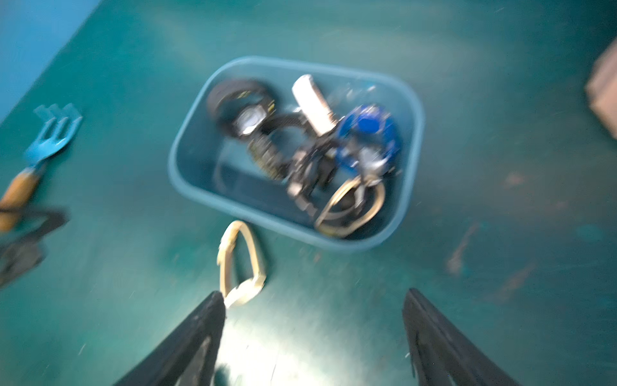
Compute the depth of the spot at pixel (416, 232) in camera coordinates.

23.0 cm

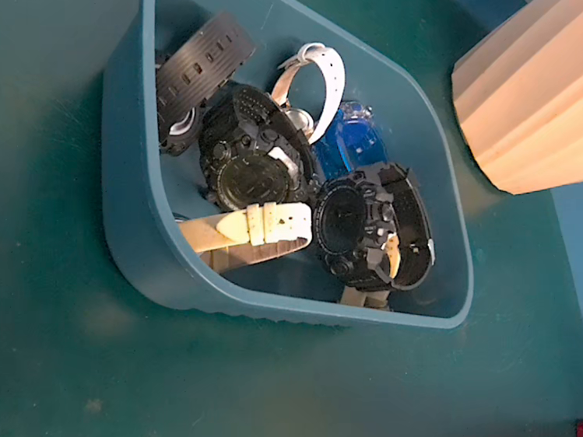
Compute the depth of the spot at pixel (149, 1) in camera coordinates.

20.7 cm

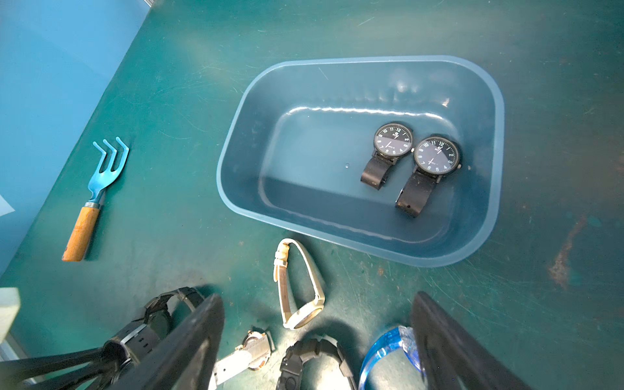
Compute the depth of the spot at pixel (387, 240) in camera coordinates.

21.8 cm

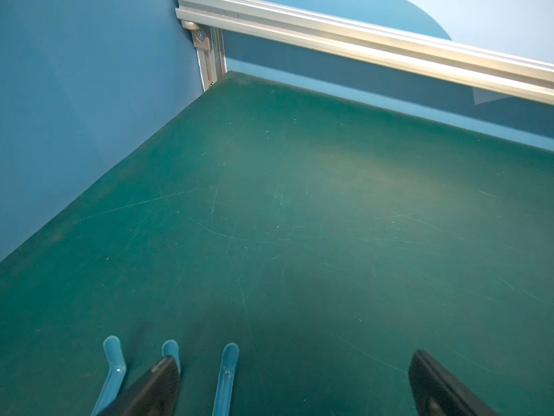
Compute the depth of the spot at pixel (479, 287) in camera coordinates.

17.6 cm

